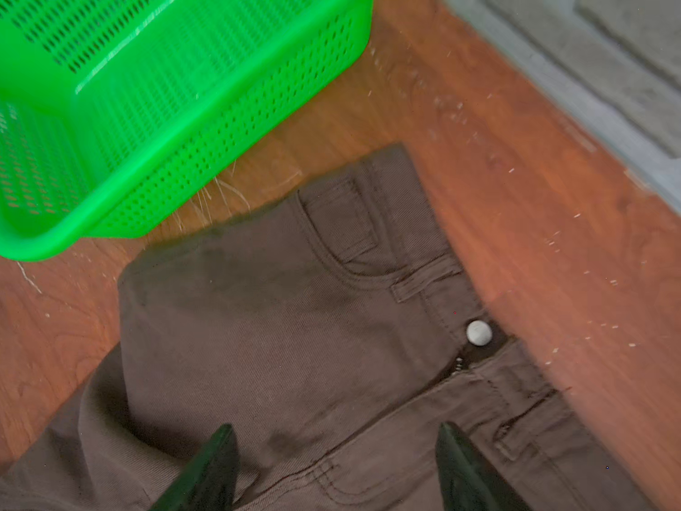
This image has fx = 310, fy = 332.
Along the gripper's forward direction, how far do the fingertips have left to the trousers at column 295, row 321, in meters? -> 0.14
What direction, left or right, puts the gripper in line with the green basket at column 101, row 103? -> left
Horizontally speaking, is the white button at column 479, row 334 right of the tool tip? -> Yes.
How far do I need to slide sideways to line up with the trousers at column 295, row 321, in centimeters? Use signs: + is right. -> -4
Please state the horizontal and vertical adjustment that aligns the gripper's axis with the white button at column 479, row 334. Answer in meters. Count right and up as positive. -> [0.10, -0.05]
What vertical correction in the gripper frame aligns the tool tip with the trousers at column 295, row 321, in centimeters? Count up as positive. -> -6
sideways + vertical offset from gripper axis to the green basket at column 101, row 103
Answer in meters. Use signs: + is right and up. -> [-0.28, 0.09]
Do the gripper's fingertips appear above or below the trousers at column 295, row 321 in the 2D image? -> Below.
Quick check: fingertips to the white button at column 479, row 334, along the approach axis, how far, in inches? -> 5
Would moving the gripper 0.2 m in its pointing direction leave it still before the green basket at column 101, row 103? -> Yes.
